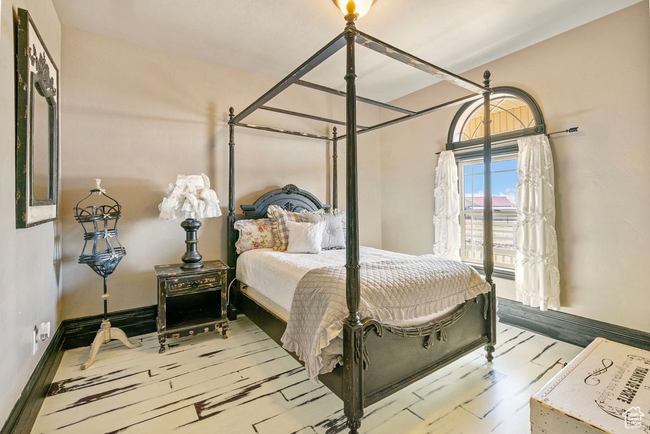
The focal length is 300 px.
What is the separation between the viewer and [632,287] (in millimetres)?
2400

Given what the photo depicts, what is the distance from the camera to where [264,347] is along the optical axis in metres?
2.59

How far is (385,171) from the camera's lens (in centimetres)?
456

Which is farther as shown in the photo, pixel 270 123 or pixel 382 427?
pixel 270 123

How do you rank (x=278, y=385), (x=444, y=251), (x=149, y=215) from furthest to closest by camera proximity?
(x=444, y=251) > (x=149, y=215) > (x=278, y=385)

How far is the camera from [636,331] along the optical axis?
93.3 inches

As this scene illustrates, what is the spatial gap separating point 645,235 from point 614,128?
892mm

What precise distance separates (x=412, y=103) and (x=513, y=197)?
1820 millimetres

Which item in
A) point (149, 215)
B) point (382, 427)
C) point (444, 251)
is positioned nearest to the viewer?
point (382, 427)

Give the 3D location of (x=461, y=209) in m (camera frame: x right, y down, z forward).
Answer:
(1.75, -0.10, 3.82)

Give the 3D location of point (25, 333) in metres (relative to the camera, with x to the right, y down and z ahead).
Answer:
(-1.58, 0.61, 1.58)

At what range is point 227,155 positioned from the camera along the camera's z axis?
3.36 meters

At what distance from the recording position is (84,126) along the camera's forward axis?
266cm

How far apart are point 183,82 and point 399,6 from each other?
2.22 metres

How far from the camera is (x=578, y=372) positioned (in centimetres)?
142

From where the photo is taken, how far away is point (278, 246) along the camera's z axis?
310 centimetres

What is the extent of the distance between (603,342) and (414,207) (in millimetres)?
2585

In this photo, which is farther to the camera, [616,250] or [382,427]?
[616,250]

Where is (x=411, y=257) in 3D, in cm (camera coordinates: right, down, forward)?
(69, 33, 239)

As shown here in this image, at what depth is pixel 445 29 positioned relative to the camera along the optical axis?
264 cm

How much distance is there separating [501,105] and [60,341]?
15.8 feet

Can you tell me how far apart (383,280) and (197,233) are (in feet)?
7.11

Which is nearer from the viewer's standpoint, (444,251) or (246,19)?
(246,19)
